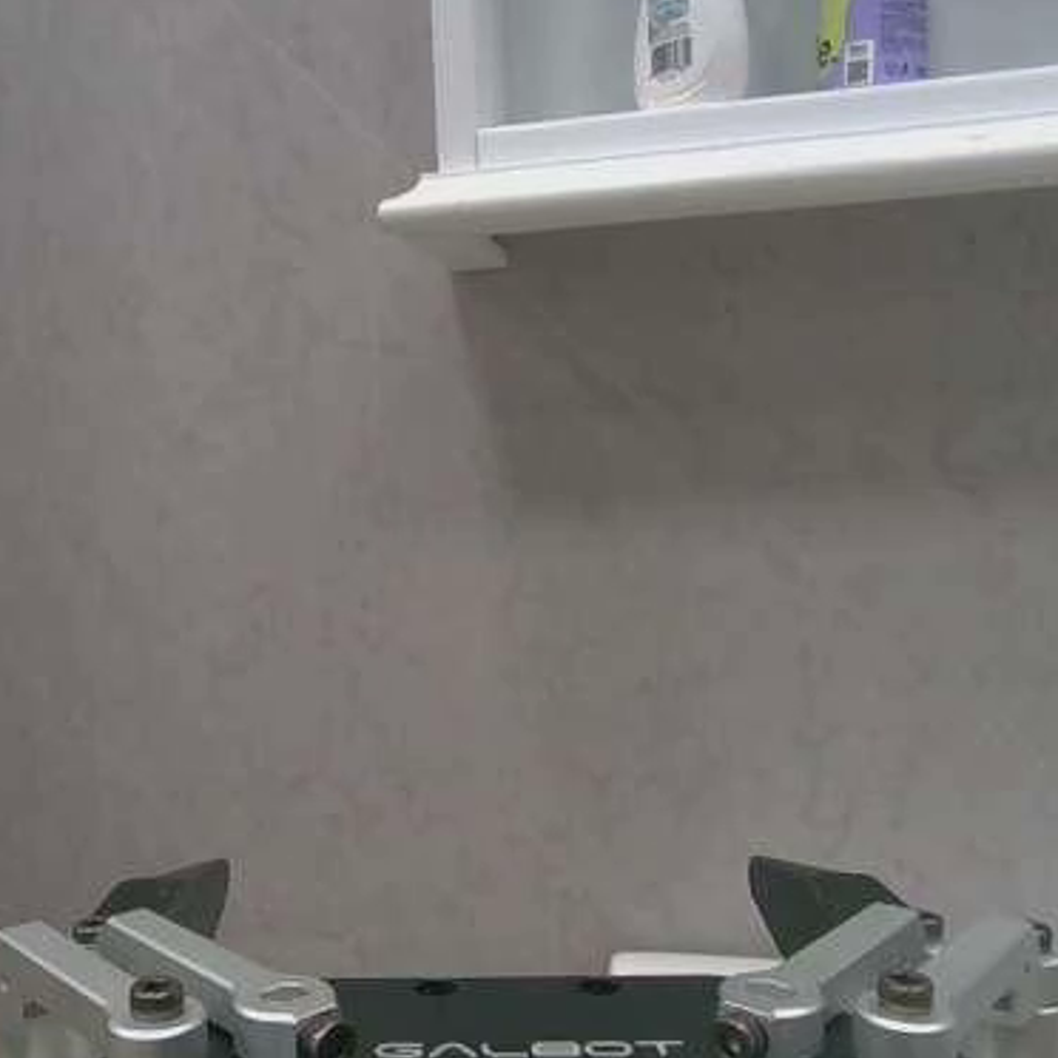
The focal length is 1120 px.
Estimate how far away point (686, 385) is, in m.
0.557
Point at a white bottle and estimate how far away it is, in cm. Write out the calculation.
Pixel: (692, 12)
Endpoints: (641, 17), (746, 17)
Size in pixels = 746 - 641 = 105 px
True size ≈ 4.2 cm
Depth = focal length × true size / size in pixels = 1120 × 4.2 / 105 = 44.8 cm
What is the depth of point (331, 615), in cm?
62.2
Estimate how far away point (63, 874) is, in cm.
68.9
